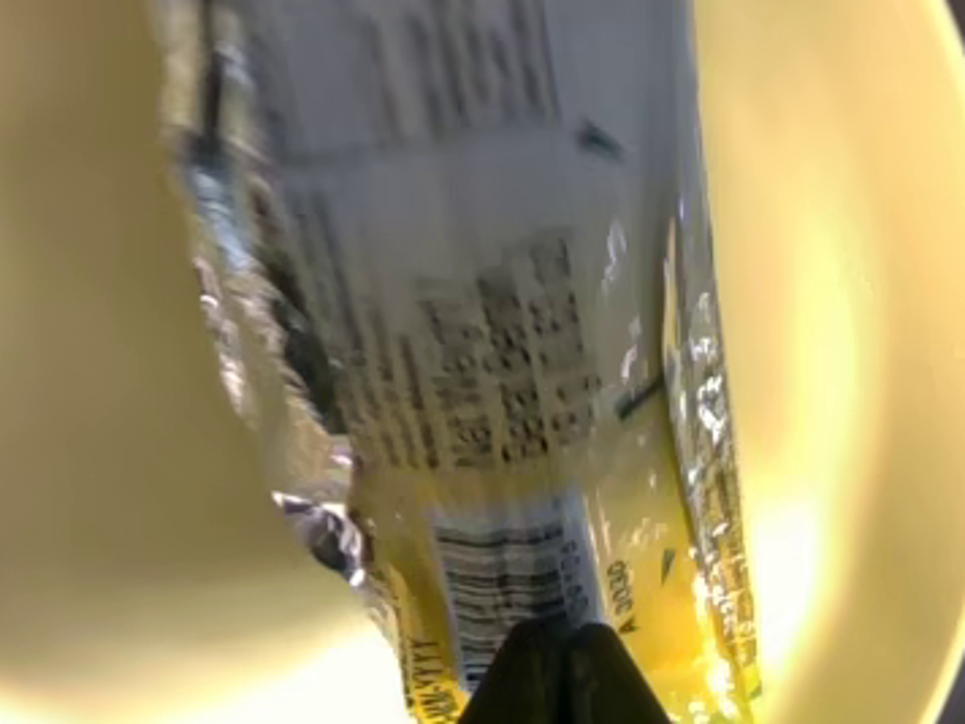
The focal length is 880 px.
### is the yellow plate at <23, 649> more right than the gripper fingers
No.

